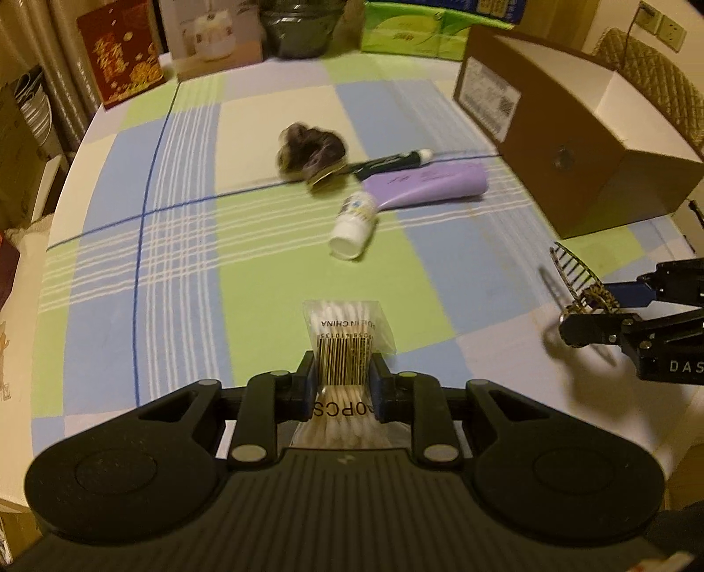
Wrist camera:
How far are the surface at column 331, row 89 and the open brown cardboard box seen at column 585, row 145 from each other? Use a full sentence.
As the crow flies, the surface at column 331, row 89 to the open brown cardboard box seen at column 585, row 145 is 30.2 cm.
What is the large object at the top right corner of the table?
An open brown box
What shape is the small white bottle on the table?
It is roughly cylindrical.
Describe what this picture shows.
A black gripper is at a table with a checked blue, green and white cloth, with a clear packet between its fingers and various small items and boxes laid out beyond it.
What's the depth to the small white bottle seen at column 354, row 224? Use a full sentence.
By my estimate, the small white bottle seen at column 354, row 224 is 22.8 cm from the camera.
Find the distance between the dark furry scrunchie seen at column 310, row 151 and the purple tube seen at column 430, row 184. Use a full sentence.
distance from the dark furry scrunchie seen at column 310, row 151 to the purple tube seen at column 430, row 184 is roughly 10.6 cm
